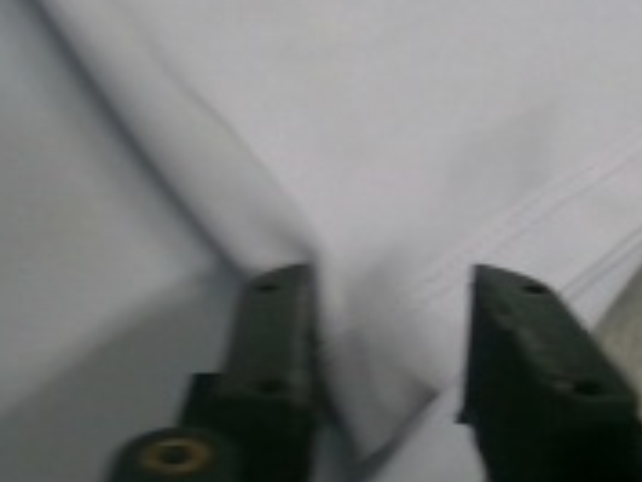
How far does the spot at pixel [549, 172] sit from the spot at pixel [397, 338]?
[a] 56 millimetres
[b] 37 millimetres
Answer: [a] 56 millimetres
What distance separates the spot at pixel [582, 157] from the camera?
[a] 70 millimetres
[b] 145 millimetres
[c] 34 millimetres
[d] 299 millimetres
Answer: [b] 145 millimetres
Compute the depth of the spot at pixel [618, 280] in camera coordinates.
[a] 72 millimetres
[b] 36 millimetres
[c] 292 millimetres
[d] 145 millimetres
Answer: [d] 145 millimetres
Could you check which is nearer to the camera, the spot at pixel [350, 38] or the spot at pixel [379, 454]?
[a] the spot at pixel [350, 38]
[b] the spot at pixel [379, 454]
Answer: [b] the spot at pixel [379, 454]
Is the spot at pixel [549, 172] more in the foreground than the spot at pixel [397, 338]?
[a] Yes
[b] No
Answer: [b] No
